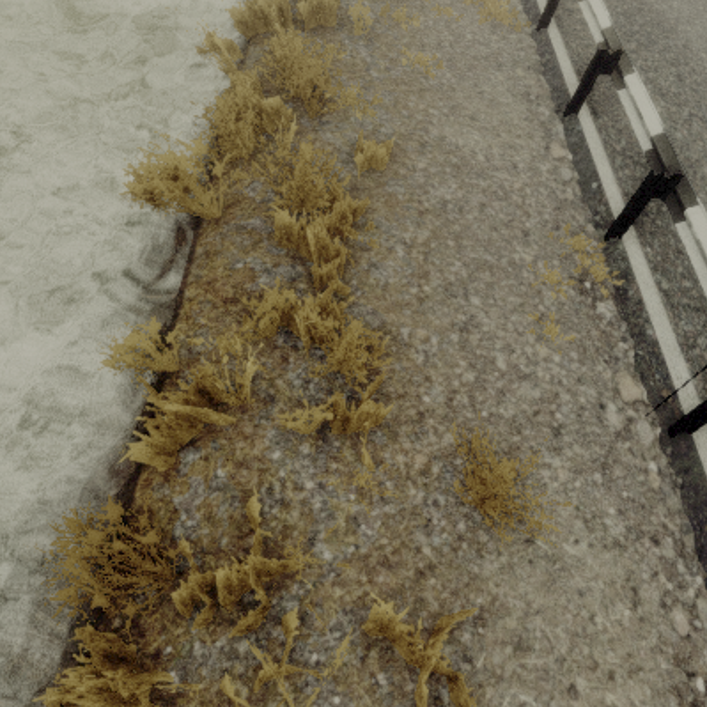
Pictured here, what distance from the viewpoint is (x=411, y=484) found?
363 cm

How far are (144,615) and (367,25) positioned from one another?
6447 mm

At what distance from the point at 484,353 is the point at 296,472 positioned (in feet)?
5.39

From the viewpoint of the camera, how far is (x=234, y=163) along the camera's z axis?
5.11m

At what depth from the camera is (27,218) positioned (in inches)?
193

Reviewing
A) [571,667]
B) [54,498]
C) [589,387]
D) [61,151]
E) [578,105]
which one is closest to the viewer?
[571,667]

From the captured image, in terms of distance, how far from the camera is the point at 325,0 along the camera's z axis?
616cm

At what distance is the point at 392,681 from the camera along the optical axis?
3.07 meters

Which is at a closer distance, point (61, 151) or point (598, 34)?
point (61, 151)

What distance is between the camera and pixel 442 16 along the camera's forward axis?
7067 millimetres

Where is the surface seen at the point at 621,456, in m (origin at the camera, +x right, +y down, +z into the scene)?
(1.94, 0.73, 3.94)

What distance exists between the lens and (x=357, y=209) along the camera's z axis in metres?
4.62

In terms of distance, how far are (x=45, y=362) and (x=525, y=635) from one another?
140 inches

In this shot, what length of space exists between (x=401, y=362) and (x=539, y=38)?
573 cm

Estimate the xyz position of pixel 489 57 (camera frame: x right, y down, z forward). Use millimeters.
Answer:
(1740, -3771, 6712)

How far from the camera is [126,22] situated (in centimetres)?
653

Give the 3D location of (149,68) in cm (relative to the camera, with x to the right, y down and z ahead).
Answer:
(-213, -306, 613)

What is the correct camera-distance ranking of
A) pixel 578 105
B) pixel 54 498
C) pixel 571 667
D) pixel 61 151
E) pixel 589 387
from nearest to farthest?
pixel 571 667, pixel 54 498, pixel 589 387, pixel 61 151, pixel 578 105

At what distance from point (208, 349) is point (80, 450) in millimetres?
951

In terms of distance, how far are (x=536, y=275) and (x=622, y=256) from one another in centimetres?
93

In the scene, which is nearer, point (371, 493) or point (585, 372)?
point (371, 493)

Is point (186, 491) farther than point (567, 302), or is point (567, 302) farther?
point (567, 302)

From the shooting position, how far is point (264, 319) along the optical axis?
3.66m
